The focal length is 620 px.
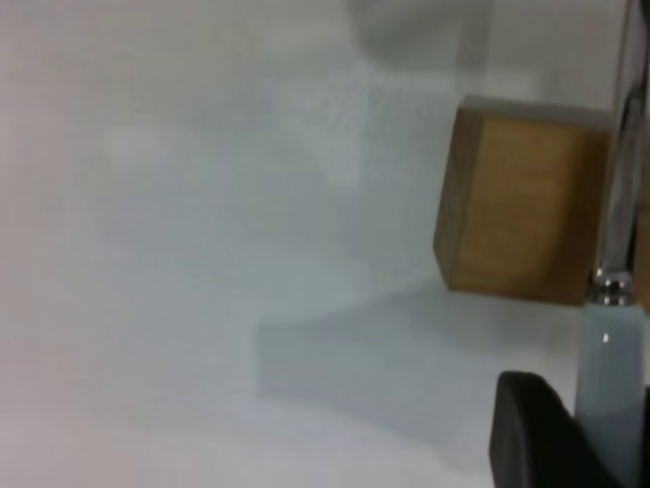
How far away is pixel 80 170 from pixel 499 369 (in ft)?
0.391

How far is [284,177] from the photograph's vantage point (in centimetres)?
15.3

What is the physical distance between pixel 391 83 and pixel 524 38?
3.1 centimetres

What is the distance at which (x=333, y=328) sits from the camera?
16.4cm

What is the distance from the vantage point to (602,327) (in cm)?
10.5

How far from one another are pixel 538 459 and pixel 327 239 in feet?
0.263

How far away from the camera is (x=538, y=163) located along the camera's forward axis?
12.2cm

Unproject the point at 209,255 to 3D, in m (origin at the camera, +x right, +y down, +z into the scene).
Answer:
(-0.028, 0.002, 0.160)

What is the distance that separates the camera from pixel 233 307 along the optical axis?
164 mm

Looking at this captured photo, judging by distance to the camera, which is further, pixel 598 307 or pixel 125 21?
pixel 125 21

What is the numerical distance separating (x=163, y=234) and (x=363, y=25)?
0.233ft

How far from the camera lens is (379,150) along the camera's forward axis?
149 millimetres

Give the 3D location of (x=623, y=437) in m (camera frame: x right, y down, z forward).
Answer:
(0.053, 0.033, 0.110)

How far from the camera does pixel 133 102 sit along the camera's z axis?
0.150 m

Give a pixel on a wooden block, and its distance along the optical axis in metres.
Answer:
[518, 209], 0.122 metres

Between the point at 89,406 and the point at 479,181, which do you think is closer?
the point at 479,181

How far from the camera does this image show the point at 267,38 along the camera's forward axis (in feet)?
0.471
